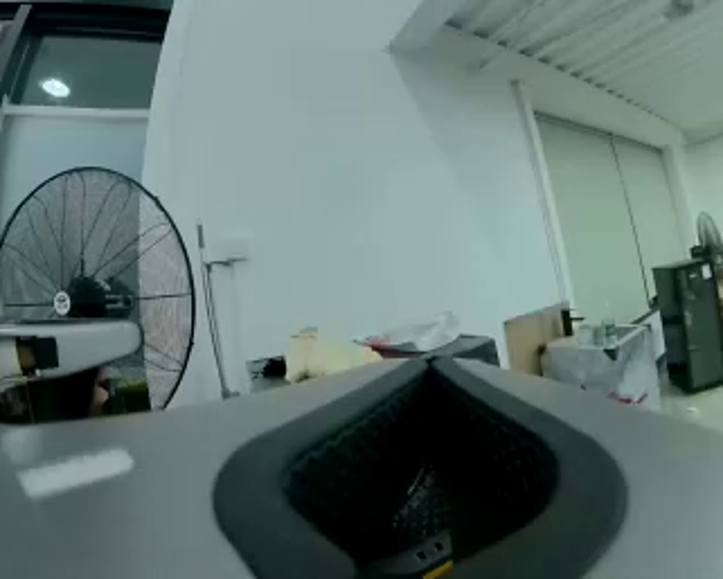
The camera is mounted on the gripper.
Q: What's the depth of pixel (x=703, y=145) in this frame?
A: ~128.8 in
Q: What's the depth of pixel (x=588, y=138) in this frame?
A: ~107.1 in
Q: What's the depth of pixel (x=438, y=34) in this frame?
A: ~66.8 in
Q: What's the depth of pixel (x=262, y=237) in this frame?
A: ~55.8 in
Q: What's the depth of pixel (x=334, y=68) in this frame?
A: ~60.5 in
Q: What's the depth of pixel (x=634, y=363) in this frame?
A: ~59.3 in
